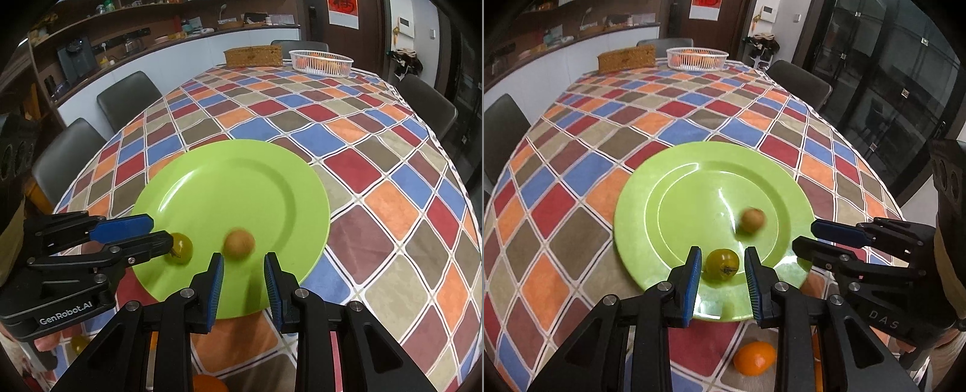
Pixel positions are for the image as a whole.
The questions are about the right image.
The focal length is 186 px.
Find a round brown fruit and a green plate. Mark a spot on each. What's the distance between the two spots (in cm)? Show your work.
Round brown fruit: pixel (750, 220), depth ≈ 18.2 cm
Green plate: pixel (695, 195), depth ≈ 21.0 cm
Gap in the image plane ≈ 6.4 cm
Depth gap = 21.0 - 18.2 = 2.8 cm
Straight-line distance = √(gap in the image plane² + depth gap²) = √(6.4² + 2.8²) = 7.0 cm
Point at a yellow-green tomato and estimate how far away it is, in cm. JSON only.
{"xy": [721, 265], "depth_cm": 14.3}
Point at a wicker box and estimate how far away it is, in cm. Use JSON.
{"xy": [627, 61], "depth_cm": 51.4}
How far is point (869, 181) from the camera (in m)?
0.327
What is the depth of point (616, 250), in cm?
16.0
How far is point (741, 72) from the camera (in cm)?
64.4
